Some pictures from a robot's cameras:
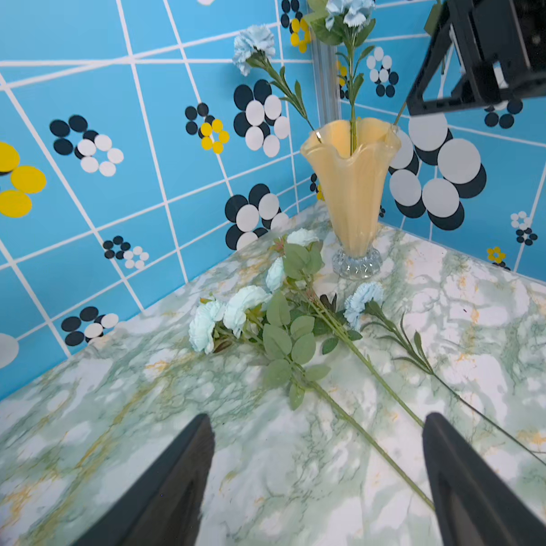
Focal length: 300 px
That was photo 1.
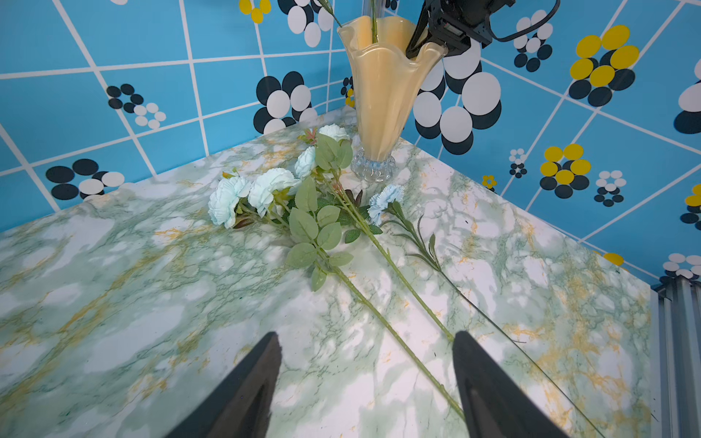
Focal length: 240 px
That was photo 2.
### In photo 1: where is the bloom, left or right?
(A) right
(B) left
(A) right

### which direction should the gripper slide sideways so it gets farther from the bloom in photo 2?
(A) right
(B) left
(A) right

